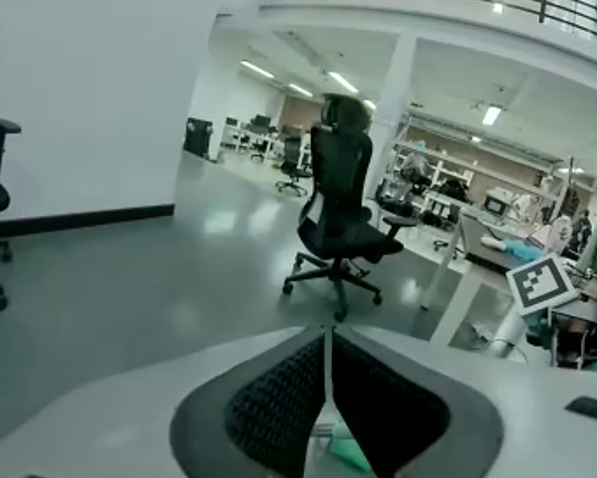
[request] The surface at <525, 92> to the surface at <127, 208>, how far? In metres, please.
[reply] 4.745 m
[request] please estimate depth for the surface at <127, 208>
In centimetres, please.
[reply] It's 177.3 cm away.
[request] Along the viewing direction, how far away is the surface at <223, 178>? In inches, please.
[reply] Roughly 155.1 in.
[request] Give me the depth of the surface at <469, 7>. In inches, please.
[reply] Maybe 75.4 in.
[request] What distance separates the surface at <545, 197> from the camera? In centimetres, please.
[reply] The surface at <545, 197> sits about 225.1 cm away.
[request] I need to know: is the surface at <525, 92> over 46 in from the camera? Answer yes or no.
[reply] Yes.
